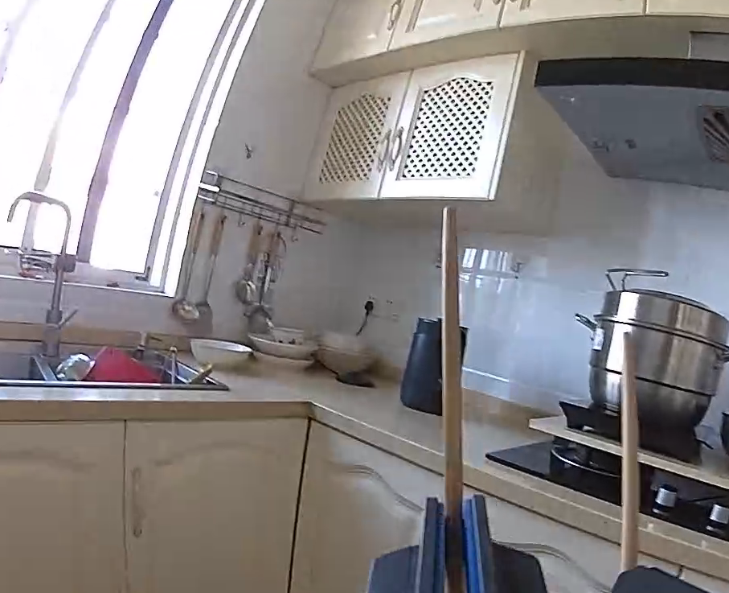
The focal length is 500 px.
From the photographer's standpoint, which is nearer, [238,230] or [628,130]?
[628,130]

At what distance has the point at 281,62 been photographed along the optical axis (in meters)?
1.522

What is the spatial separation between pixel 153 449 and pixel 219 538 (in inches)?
10.05

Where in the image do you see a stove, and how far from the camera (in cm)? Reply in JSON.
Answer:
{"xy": [686, 510], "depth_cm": 62.2}

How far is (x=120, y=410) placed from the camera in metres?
0.759

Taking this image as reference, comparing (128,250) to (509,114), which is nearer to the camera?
(509,114)

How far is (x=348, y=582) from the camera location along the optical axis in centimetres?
93.4

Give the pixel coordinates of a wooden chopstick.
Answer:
(451,373)

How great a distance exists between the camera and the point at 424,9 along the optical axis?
1273 millimetres

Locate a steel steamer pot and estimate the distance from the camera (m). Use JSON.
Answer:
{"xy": [666, 349], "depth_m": 0.765}

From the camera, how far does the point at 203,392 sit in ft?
3.085

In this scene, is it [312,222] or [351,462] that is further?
[312,222]

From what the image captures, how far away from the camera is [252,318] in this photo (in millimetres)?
1575

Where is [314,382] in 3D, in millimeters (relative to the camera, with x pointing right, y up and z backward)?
(-134, -225, -1302)

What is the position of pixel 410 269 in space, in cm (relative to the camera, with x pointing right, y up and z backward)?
(15.4, 9.4, -169.0)

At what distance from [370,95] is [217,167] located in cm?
52.8

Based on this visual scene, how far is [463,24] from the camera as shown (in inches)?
45.63

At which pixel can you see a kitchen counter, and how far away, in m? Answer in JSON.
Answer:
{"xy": [365, 413], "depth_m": 1.044}

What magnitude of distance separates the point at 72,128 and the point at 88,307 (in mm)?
518

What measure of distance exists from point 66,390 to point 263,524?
0.512 m

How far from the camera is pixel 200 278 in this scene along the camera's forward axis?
4.746 feet
